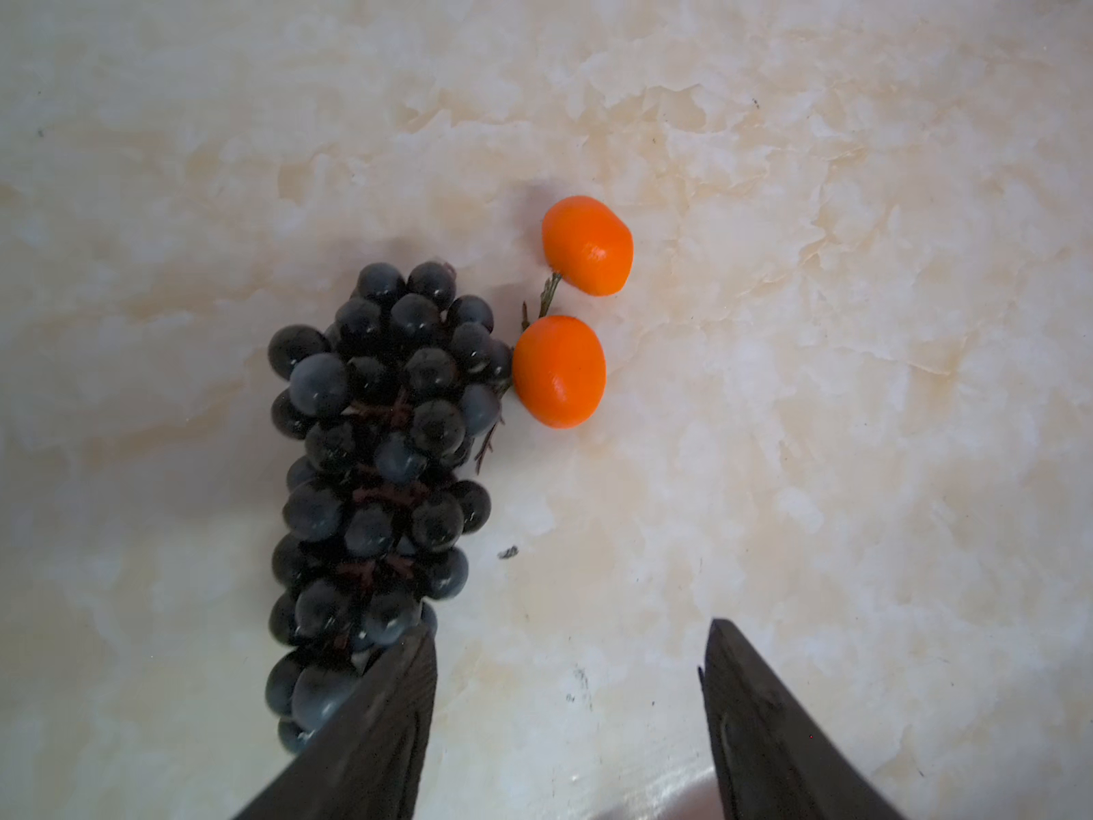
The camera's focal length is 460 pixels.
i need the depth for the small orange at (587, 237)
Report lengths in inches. 7.3 in.
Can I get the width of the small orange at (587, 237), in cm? 4.3 cm.
